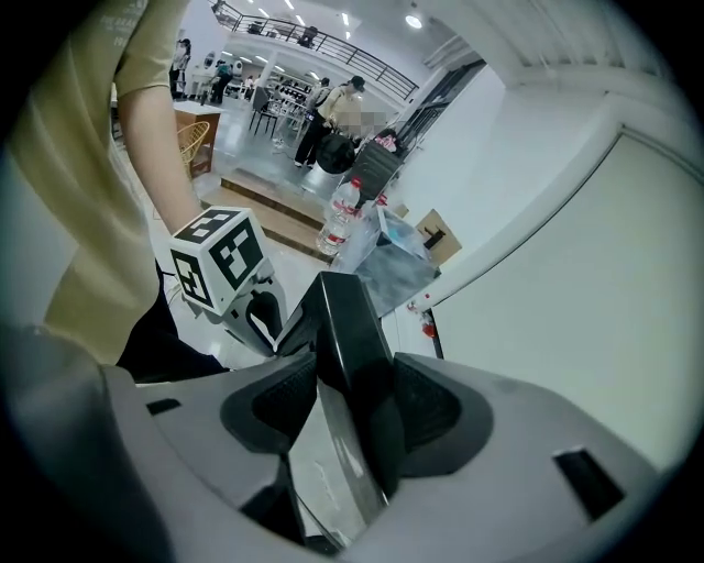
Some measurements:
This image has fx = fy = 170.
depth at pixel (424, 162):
197 cm
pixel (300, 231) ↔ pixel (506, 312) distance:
183 cm
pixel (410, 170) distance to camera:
224 cm
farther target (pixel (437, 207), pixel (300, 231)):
pixel (300, 231)
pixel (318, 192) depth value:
226 cm
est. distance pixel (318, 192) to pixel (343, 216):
117 cm
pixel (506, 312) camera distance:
77 cm
